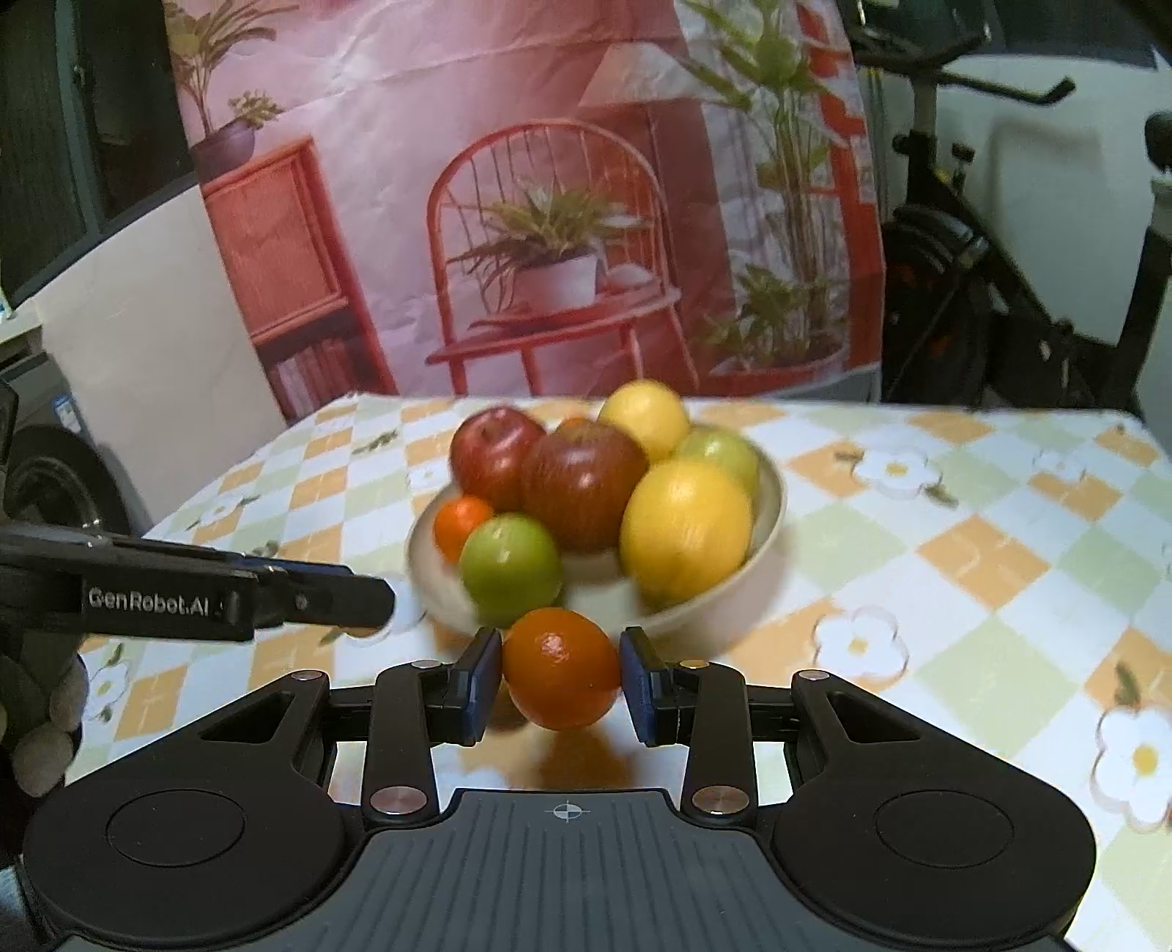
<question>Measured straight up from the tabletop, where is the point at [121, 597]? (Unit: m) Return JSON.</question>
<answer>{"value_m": 0.124}</answer>
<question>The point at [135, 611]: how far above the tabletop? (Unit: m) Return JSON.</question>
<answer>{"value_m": 0.119}</answer>
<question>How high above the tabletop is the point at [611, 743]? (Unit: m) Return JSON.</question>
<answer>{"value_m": 0.000}</answer>
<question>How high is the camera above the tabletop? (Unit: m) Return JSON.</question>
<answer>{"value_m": 0.170}</answer>
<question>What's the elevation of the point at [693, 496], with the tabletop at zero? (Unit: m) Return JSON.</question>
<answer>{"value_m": 0.052}</answer>
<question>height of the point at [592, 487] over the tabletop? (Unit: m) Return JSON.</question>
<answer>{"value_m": 0.048}</answer>
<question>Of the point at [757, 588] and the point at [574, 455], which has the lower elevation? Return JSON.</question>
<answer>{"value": "point at [757, 588]"}</answer>
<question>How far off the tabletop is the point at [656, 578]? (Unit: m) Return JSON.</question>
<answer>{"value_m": 0.029}</answer>
